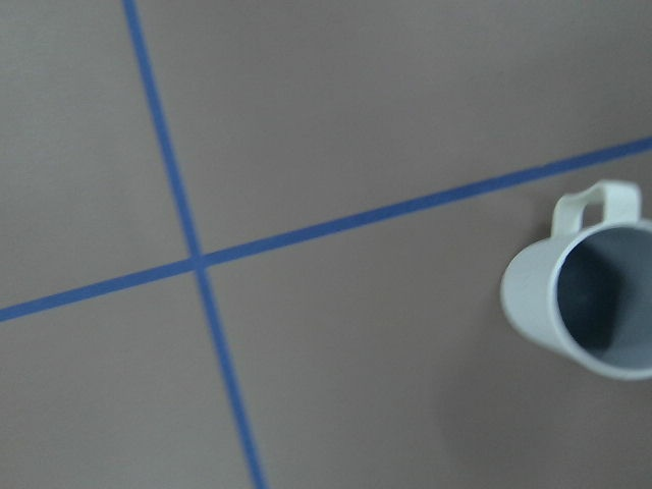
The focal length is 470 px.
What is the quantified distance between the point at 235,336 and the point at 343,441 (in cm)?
11.2

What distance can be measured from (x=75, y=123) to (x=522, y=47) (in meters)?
0.347

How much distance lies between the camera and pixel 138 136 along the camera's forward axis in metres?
0.369

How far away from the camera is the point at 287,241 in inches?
14.12

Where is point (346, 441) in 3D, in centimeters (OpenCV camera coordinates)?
(1.5, 14.4, 35.1)

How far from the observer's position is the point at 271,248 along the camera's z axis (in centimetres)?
35.9

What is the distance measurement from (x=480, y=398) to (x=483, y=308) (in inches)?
2.60

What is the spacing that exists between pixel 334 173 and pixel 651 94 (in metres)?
0.239

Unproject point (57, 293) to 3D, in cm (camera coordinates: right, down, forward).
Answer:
(-21.0, 3.6, 36.9)

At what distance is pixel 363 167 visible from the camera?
35.7 centimetres

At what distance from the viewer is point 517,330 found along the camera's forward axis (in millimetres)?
345

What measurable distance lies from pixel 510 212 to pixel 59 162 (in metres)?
0.349

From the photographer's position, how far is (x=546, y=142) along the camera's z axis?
0.348 m

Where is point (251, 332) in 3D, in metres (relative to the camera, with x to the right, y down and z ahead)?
(-0.057, 0.064, 0.358)

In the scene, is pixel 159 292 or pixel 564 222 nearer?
pixel 564 222

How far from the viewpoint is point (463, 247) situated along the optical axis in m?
0.350

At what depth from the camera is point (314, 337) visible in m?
0.355

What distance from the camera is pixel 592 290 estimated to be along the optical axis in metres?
0.342

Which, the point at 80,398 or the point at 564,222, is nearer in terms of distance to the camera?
the point at 564,222

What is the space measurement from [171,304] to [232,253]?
0.061m
